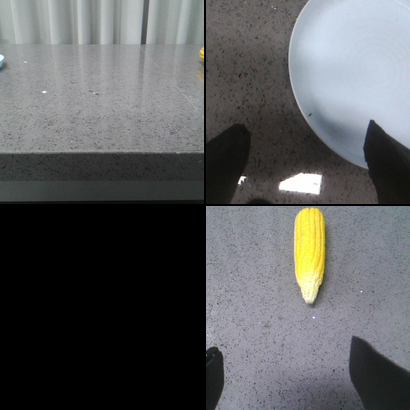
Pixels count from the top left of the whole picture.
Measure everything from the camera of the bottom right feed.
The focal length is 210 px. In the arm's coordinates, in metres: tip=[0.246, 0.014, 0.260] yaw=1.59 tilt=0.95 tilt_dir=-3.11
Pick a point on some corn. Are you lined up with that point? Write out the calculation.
Corn: pixel (309, 250)
Spot straight below the gripper: (293, 404)
Gap right in the picture ≈ 0.033 m
Gap up in the picture ≈ 0.195 m
Picture right, in the arm's axes = (cos(yaw), sin(yaw)) = (cos(1.59), sin(1.59)) = (-0.019, 1.000)
Picture up, in the arm's axes = (-sin(yaw), cos(yaw)) = (-1.000, -0.019)
Move = gap right * picture right + gap up * picture up = 0.033 * (-0.019, 1.000) + 0.195 * (-1.000, -0.019) = (-0.196, 0.029) m
Target = tip + move = (0.246, 0.014) + (-0.196, 0.029) = (0.050, 0.043) m
Distance to move = sqrt((-0.196)^2 + 0.029^2) = 0.198 m
Lined up (within 0.02 m)? 0.198 >= 0.02, so no
